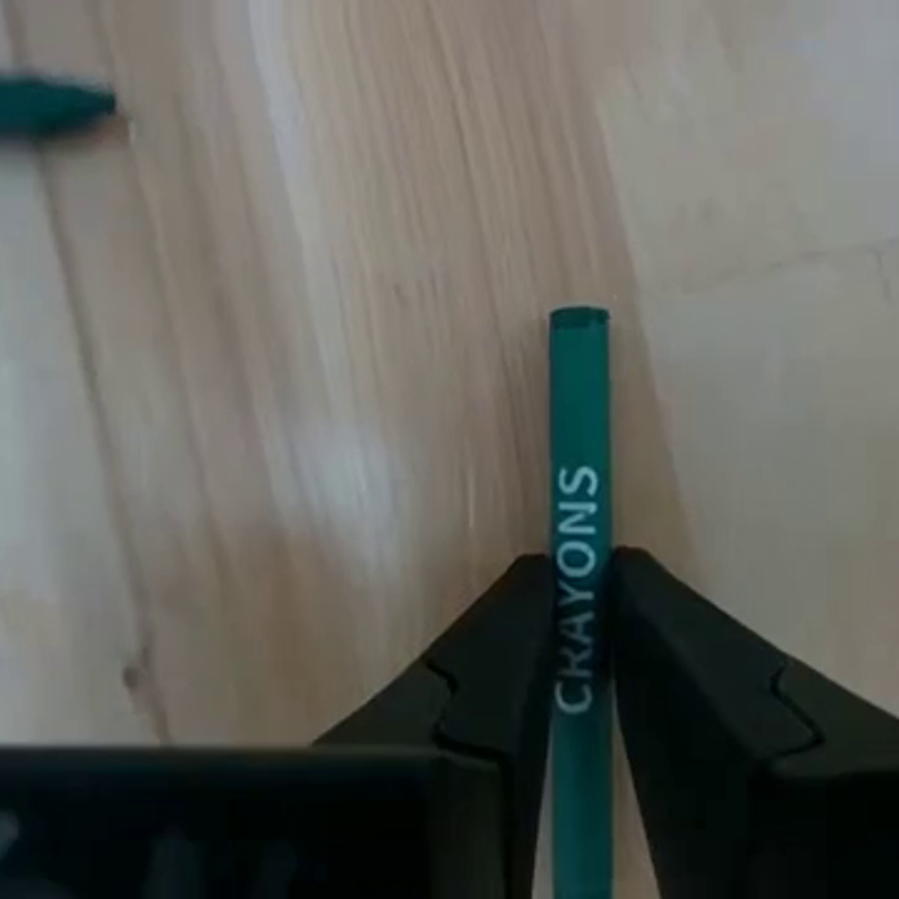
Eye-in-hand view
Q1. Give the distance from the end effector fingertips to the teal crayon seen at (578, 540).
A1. 23 millimeters

